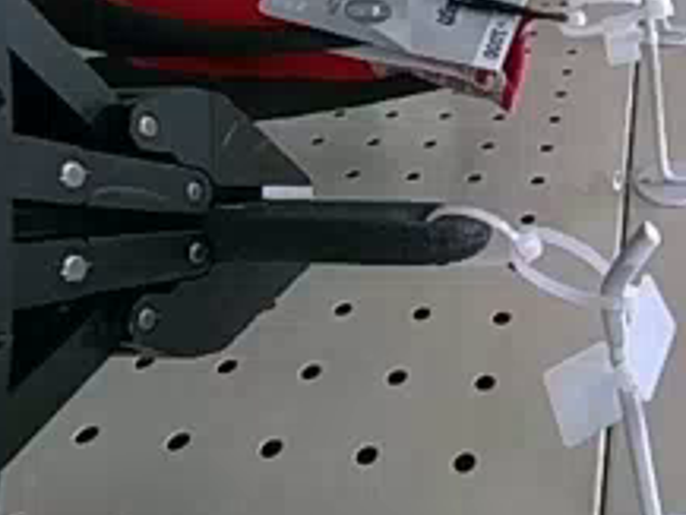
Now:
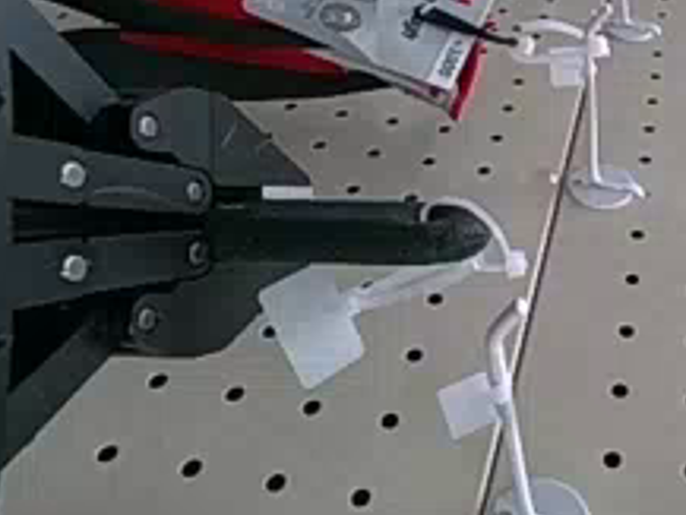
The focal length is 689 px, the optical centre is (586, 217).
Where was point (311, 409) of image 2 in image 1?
[366, 457]
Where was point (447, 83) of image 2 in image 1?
[494, 65]
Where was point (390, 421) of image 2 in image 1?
[464, 463]
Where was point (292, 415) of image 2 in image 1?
[342, 465]
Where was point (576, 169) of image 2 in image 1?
[641, 168]
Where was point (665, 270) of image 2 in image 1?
out of view
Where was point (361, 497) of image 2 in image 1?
out of view
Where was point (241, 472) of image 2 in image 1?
out of view
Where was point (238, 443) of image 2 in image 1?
[279, 508]
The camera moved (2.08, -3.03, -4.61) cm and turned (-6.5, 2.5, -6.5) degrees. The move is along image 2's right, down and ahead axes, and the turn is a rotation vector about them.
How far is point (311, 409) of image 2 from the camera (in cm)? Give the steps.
In image 1: (366, 457)
Lens distortion: small
Corrected for the turn = (366, 457) rotated by (6.5, -2.5, 6.5) degrees = (318, 348)
Shift in y = 348 − 409 = -61 px
Pixels from centre = 348 − 217 = 131 px
Depth = (focal length × move down − pixels from centre × move ahead) / shift = (689 × (-3.03) − 131 × (-4.61)) / (-61) = (-2087.67 − (-603.91)) / (-61) = -1483.76 / (-61) = 24.3 cm
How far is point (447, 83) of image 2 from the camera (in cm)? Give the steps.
In image 1: (494, 65)
Lens distortion: small
Corrected for the turn = (494, 65) rotated by (6.5, -2.5, 6.5) degrees = (483, -32)
Shift in y = -32 − 83 = -115 px
Pixels from centre = -32 − 217 = -249 px
Depth = (focal length × move down − pixels from centre × move ahead) / shift = (689 × (-3.03) − (-249) × (-4.61)) / (-115) = (-2087.67 − 1147.89) / (-115) = -3235.56 / (-115) = 28.1 cm
